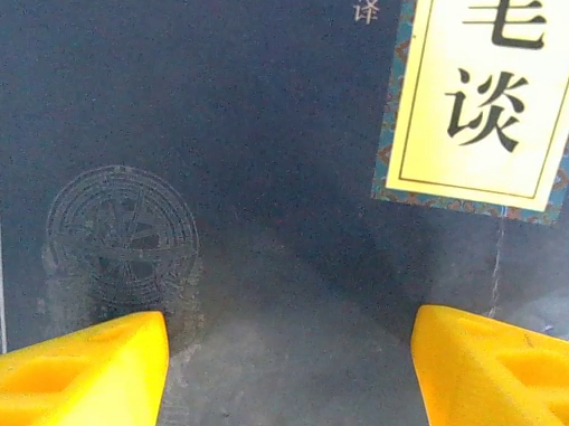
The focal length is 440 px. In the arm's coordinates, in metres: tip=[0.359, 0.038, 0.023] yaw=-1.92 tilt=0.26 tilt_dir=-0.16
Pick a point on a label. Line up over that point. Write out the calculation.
Label: at (510, 43)
Spot straight below the gripper: (292, 331)
Error right in the image ≈ 0.040 m
Error up in the image ≈ 0.059 m
Image right, in the arm's axes = (cos(yaw), sin(yaw)) = (cos(-1.92), sin(-1.92)) = (-0.342, -0.940)
Image up, in the arm's axes = (-sin(yaw), cos(yaw)) = (0.940, -0.342)
Move = error right × image right + error up × image up = 0.040 × (-0.342, -0.940) + 0.059 × (0.940, -0.342) = (0.042, -0.058) m
Goal = tip + move = (0.359, 0.038) + (0.042, -0.058) = (0.401, -0.020) m
Length of the move = √(0.042² + (-0.058)²) = 0.072 m
Already lined up (within 0.02 m)? 0.072 ≥ 0.02, so no
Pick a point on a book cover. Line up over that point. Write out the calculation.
Book cover: at (208, 98)
Spot straight below the gripper: (292, 331)
Error right in the image ≈ -0.015 m
Error up in the image ≈ 0.050 m
Image right, in the arm's axes = (cos(yaw), sin(yaw)) = (cos(-1.92), sin(-1.92)) = (-0.342, -0.940)
Image up, in the arm's axes = (-sin(yaw), cos(yaw)) = (0.940, -0.342)
Move = error right × image right + error up × image up = -0.015 × (-0.342, -0.940) + 0.050 × (0.940, -0.342) = (0.052, -0.003) m
Goal = tip + move = (0.359, 0.038) + (0.052, -0.003) = (0.411, 0.035) m
Length of the move = √(0.052² + (-0.003)²) = 0.052 m
Already lined up (within 0.02 m)? 0.052 ≥ 0.02, so no
